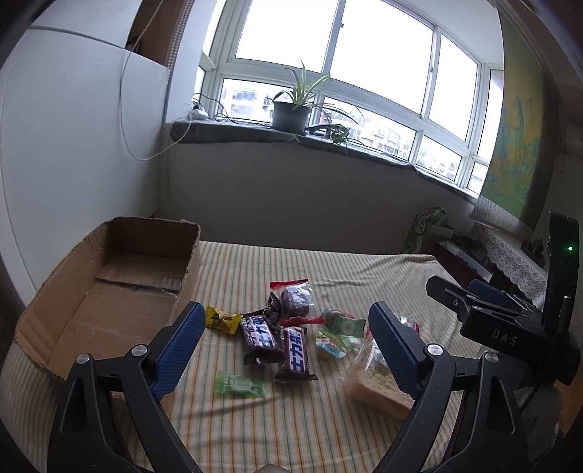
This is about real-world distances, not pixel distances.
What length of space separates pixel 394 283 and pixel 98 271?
50.7cm

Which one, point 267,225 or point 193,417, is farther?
point 267,225

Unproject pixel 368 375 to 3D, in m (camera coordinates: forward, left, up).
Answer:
(0.180, -0.079, -0.130)

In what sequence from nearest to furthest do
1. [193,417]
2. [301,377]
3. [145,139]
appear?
[193,417] → [301,377] → [145,139]

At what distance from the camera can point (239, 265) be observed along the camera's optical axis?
0.349 meters

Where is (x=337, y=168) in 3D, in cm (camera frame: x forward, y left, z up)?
(77.0, -18.1, 26.8)

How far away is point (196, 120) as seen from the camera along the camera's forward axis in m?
0.671

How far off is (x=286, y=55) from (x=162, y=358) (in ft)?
5.415

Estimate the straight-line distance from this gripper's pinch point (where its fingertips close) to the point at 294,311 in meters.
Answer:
0.136

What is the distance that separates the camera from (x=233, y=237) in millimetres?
851

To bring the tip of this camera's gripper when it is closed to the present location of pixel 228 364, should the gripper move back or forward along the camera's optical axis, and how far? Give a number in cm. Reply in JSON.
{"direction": "forward", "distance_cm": 7.1}

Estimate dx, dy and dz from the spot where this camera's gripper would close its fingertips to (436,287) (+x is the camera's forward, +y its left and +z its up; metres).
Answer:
(0.022, -0.123, -0.003)

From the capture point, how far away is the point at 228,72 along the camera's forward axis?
1092 millimetres

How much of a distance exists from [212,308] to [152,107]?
62.9 cm

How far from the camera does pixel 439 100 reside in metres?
1.299

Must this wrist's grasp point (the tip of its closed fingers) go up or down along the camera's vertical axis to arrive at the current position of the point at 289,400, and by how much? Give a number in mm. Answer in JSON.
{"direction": "down", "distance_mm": 117}

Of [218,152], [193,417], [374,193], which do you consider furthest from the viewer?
[374,193]

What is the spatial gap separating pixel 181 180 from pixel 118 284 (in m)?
0.574

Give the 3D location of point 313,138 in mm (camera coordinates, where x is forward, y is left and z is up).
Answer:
(709, -88, 355)

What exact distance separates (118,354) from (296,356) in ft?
0.628

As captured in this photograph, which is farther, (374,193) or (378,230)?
(378,230)

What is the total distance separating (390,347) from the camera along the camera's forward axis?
0.082 meters

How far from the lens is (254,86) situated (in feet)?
3.931

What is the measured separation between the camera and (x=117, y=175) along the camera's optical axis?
1.371 feet

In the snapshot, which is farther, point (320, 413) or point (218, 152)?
point (218, 152)

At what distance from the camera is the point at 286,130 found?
75.3cm

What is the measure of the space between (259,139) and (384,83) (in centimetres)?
131.7
